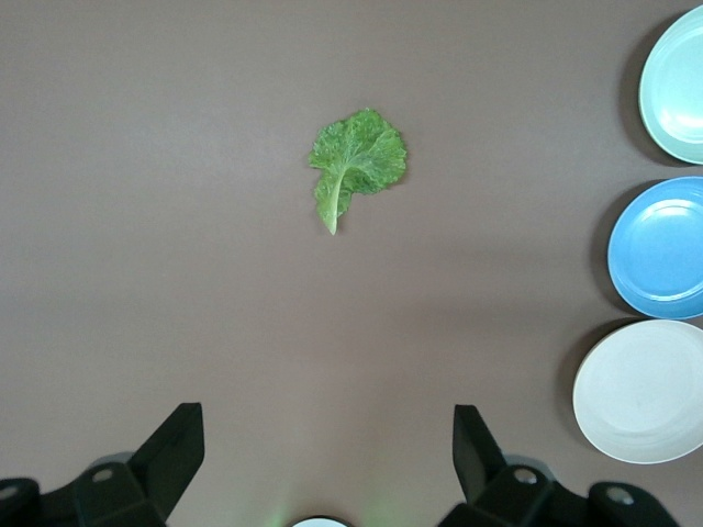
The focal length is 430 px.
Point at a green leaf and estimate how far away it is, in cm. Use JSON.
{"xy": [359, 153], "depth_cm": 57.7}
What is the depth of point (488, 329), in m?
0.63
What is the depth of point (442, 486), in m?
0.68
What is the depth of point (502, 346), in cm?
63.5
